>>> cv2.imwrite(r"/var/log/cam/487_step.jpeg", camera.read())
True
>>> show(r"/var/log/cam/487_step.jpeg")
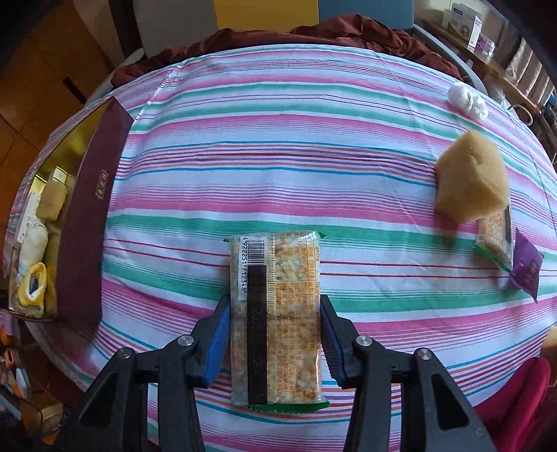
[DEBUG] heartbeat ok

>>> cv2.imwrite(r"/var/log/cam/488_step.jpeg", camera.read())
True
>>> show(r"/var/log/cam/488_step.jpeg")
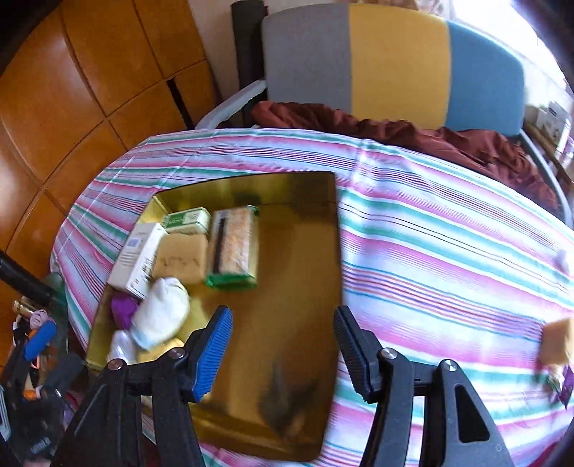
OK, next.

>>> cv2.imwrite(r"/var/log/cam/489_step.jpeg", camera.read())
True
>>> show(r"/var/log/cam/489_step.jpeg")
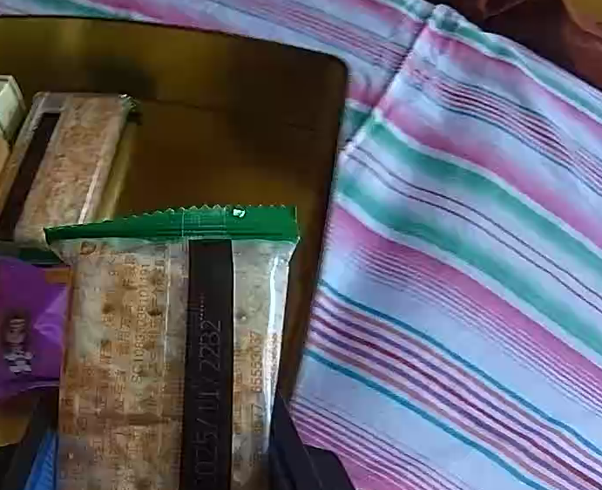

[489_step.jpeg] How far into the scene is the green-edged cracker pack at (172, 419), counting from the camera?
9.8 cm
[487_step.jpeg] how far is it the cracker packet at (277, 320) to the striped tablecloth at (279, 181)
10.0 cm
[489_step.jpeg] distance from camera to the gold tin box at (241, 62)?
24.8 cm
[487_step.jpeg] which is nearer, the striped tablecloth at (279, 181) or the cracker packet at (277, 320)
The cracker packet
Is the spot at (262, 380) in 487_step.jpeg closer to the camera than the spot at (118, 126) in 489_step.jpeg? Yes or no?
Yes
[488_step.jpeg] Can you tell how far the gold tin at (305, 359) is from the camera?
18.6 cm
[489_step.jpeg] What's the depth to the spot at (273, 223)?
12.6 cm
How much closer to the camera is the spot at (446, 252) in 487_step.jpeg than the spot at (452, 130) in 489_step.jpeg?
17.7 cm
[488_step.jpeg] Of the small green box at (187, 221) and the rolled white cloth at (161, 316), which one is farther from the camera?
The small green box
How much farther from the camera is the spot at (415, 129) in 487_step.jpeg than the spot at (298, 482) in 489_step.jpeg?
7.6 cm
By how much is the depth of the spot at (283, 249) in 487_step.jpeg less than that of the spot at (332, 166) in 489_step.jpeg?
8.8 cm
